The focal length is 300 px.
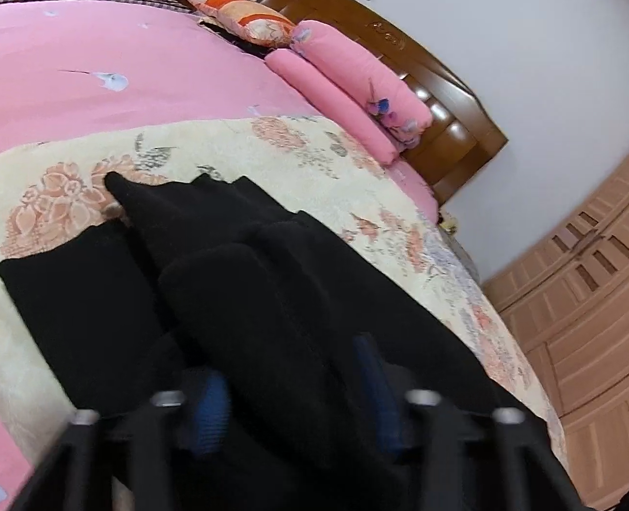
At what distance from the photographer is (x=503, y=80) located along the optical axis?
1.244 meters

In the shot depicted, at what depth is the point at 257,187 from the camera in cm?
24.6

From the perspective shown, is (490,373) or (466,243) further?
(466,243)

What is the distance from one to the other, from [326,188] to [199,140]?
0.548 ft

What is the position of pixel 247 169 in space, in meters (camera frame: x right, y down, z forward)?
(-0.062, -0.081, 0.267)

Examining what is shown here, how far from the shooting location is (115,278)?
0.119 metres

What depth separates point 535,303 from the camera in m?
1.168

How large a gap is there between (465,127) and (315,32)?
0.928 m

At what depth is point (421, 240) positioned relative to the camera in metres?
0.468

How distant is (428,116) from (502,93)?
835mm

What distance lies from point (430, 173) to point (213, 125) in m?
1.466

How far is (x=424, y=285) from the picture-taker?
14.53 inches

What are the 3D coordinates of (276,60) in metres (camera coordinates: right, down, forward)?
(-0.139, -0.794, 1.023)

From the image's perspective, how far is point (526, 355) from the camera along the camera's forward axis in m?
0.984

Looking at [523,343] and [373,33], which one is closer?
[523,343]

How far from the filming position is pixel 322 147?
42.7 centimetres

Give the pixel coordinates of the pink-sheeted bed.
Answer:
(56,75)
